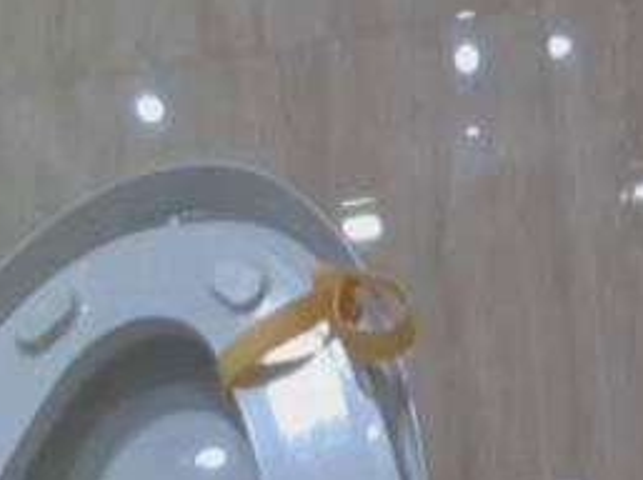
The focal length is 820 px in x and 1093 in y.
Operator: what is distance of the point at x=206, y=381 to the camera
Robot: 542 mm
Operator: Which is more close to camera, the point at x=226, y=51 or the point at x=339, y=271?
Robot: the point at x=339, y=271
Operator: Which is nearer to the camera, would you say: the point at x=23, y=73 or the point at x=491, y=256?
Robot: the point at x=491, y=256
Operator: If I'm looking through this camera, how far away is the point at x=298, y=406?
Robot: 480 mm
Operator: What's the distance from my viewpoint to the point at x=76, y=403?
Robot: 549 mm
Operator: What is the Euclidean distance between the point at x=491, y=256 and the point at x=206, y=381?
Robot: 370 mm
